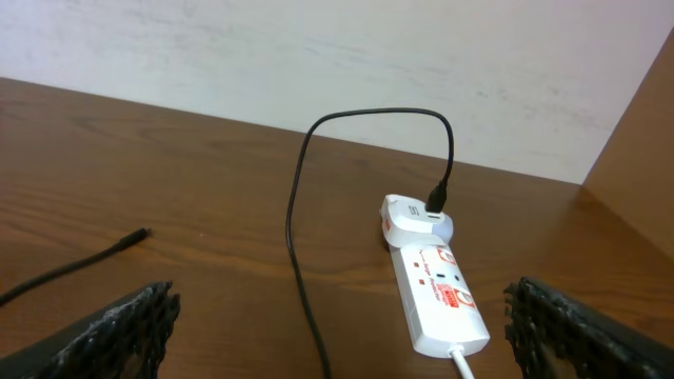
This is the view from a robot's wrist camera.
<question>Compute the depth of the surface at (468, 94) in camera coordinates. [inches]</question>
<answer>23</answer>
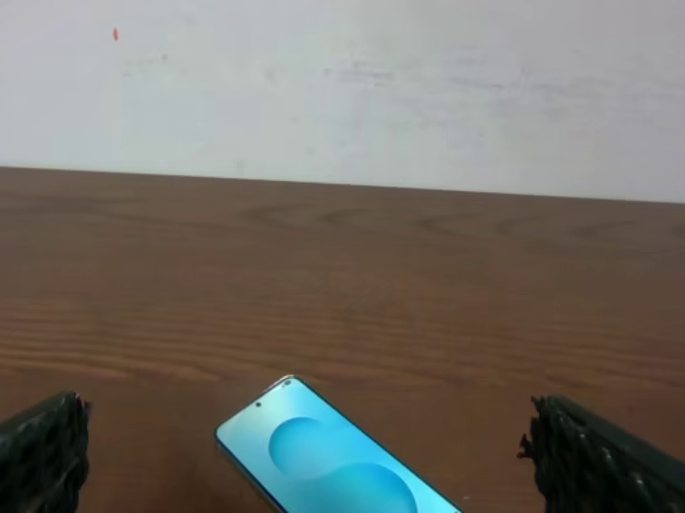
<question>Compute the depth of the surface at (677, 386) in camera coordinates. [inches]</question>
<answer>14</answer>
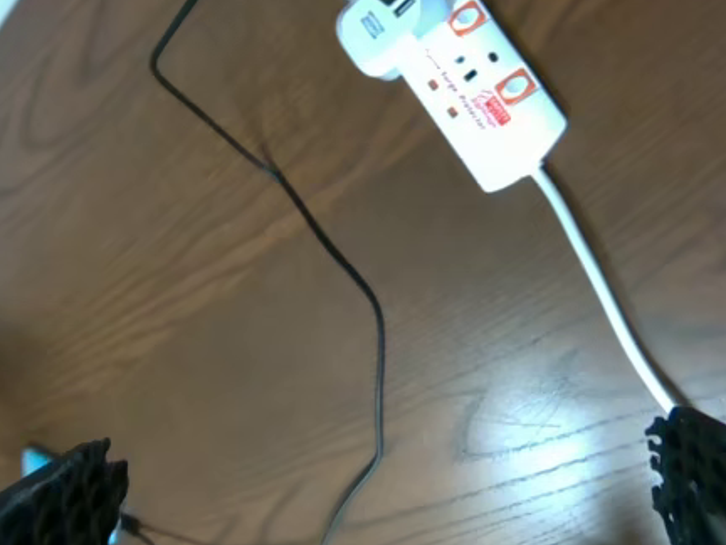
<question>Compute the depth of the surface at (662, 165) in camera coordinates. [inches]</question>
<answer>13</answer>
